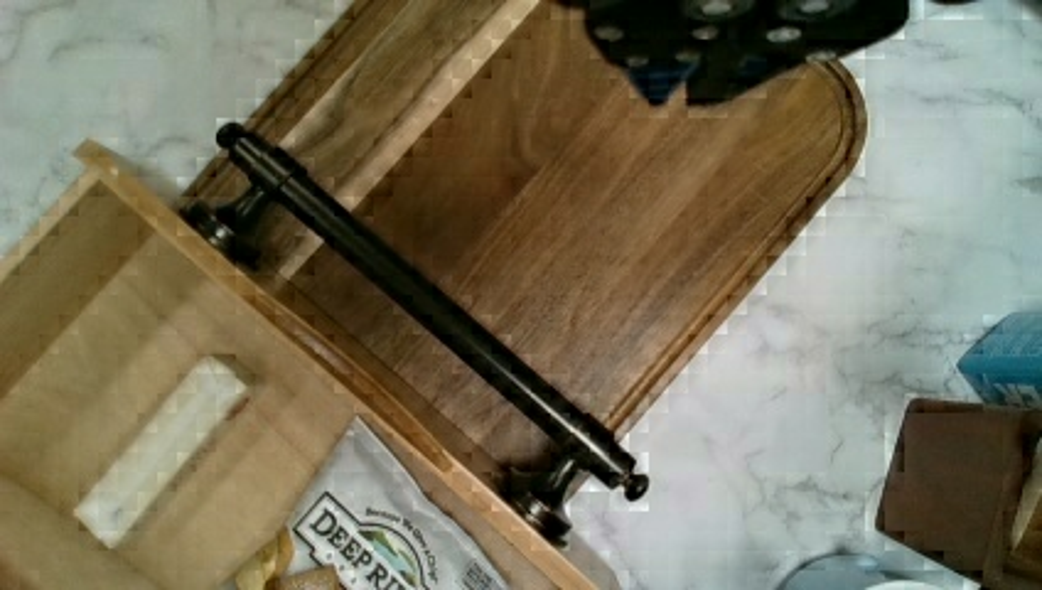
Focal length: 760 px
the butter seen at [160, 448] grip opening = 2.9cm
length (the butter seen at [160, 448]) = 11.8cm
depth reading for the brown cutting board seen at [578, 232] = 47.7cm
